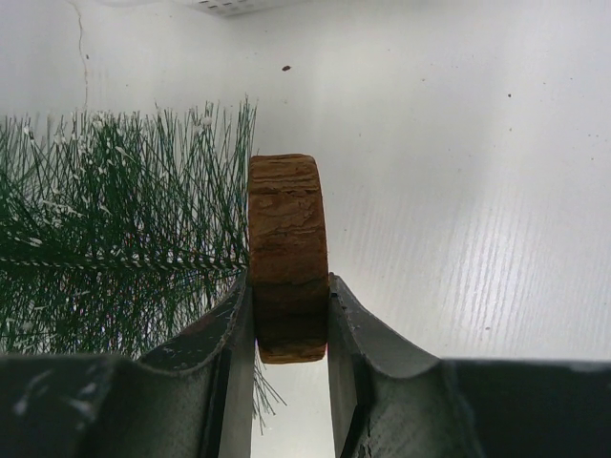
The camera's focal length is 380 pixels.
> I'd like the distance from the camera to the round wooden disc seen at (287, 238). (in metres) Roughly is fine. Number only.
0.12
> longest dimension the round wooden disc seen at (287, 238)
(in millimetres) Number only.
77
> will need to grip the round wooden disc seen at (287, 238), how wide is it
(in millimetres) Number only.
25
